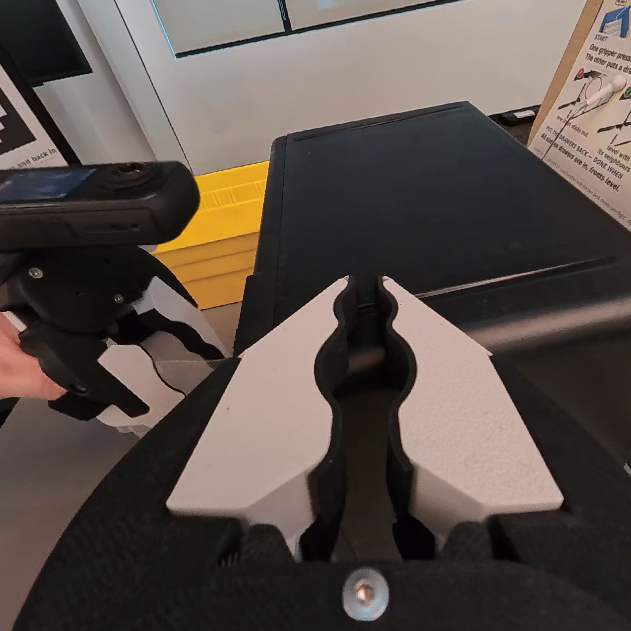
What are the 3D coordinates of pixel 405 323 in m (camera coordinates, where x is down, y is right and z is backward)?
(0.002, 0.025, -0.105)

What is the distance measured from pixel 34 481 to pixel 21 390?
226 mm

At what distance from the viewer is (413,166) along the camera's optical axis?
231 mm

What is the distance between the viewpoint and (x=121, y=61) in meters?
2.435

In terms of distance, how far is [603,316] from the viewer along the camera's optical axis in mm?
123

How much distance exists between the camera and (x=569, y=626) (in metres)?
0.043

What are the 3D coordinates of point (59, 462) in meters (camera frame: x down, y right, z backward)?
(0.139, -0.235, -0.424)

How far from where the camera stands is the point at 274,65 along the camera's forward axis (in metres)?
2.588

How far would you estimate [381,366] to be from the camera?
5.29 inches

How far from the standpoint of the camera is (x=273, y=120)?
9.124 feet

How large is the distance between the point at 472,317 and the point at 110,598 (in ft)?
0.385

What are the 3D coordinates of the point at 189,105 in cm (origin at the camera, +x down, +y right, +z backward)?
(-135.4, -76.1, -273.1)

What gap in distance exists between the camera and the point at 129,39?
97.80 inches

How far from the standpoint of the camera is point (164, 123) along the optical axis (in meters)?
2.733
